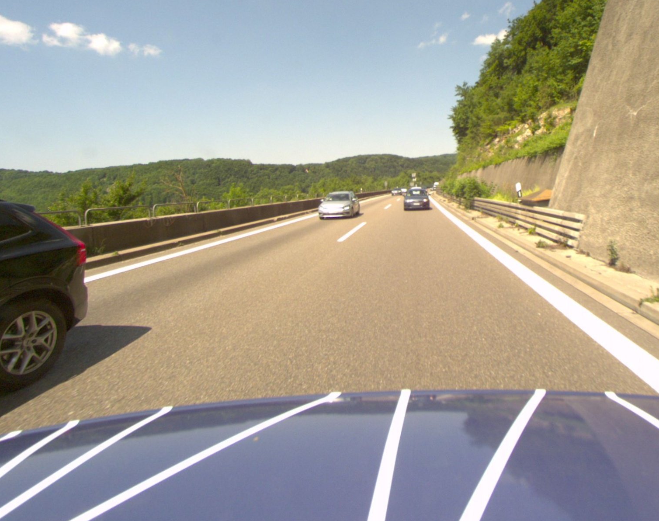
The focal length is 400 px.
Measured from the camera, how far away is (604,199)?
631cm

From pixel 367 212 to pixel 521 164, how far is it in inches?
429

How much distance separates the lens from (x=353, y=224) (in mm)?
18441

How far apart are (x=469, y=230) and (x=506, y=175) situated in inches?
374

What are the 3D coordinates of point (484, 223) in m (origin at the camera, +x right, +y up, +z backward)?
(5.91, 1.34, -14.27)

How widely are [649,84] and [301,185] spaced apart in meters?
53.3

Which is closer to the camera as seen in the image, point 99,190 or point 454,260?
point 454,260

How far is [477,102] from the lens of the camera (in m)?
67.1

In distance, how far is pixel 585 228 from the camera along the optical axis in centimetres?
686

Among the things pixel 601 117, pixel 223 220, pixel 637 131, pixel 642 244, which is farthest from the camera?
pixel 223 220

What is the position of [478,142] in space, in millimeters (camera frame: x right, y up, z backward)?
(25598, 19920, -62535)

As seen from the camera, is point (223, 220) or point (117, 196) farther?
point (117, 196)

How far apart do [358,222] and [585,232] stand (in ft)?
42.8

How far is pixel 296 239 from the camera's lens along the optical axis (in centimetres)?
1413

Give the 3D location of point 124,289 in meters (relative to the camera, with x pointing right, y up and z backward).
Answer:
(-3.61, -0.43, -8.37)

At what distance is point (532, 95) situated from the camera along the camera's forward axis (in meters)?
43.5

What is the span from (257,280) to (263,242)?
6.09 m

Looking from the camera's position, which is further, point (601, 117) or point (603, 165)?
point (601, 117)

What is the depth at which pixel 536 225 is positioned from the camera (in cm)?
949

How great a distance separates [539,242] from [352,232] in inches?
294

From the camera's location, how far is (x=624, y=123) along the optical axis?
6.03 metres

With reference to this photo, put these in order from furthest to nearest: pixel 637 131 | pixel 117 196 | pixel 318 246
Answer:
pixel 117 196 > pixel 318 246 > pixel 637 131

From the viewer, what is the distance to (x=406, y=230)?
14569 millimetres
